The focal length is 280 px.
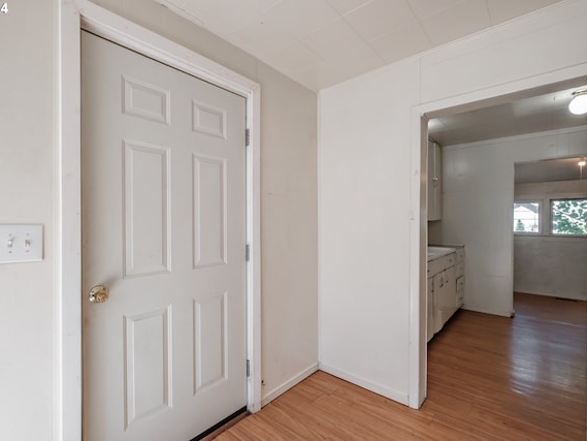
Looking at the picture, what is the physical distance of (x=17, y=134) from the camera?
1046 millimetres

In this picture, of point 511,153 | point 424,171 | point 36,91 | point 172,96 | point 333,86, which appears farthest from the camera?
point 511,153

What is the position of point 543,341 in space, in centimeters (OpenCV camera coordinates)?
(269, 130, 305)

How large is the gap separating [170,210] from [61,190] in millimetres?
478

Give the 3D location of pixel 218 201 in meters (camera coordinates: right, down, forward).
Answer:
(-0.47, -0.12, 1.75)

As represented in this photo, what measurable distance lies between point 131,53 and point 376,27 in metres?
1.35

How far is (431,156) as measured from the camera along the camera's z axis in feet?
12.7

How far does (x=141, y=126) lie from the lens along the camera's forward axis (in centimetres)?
140

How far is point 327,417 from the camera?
1.87 metres

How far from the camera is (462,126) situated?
3.46 metres

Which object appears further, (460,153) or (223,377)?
(460,153)

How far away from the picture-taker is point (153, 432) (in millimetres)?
1440

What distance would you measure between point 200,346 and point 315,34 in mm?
2008

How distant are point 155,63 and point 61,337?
134cm

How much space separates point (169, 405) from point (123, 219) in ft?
3.37

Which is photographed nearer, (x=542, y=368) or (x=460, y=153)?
(x=542, y=368)

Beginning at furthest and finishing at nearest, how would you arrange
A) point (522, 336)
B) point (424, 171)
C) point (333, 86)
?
point (522, 336)
point (333, 86)
point (424, 171)

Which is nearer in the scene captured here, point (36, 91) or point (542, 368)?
point (36, 91)

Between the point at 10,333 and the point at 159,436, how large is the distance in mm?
900

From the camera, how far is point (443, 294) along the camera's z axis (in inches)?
129

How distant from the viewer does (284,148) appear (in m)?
2.16

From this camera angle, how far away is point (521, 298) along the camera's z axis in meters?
4.78

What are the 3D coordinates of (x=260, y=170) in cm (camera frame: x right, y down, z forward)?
(-23, -35, 196)
